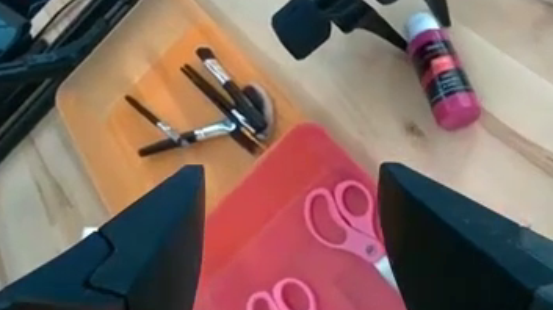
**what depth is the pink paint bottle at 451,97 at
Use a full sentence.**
The distance between the lens and the pink paint bottle at 451,97 is 14.6 in.

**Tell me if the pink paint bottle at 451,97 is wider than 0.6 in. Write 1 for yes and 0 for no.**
1

